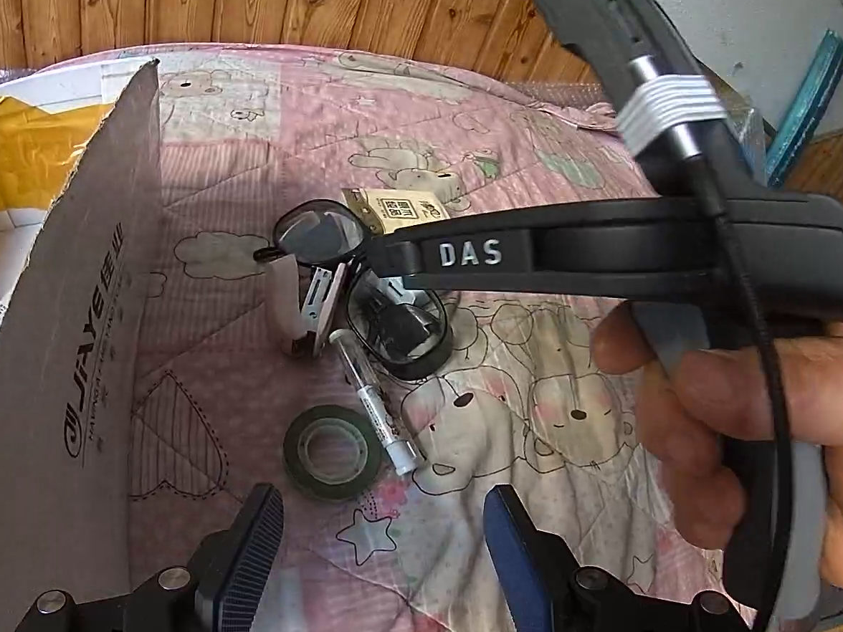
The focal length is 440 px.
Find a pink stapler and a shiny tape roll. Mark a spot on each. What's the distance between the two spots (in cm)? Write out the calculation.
Pink stapler: pixel (305, 309), depth ~ 23.4 cm
Shiny tape roll: pixel (333, 452), depth ~ 21.1 cm
Difference across the image ~ 7.6 cm
Depth difference = 23.4 - 21.1 = 2.3 cm
Straight-line distance = sqrt(difference across the image**2 + depth difference**2) = sqrt(7.6**2 + 2.3**2) = 7.9 cm
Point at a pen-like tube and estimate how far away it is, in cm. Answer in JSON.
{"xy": [380, 413], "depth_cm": 21.6}
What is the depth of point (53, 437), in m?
0.101
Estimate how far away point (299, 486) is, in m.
0.198
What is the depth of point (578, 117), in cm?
56.5
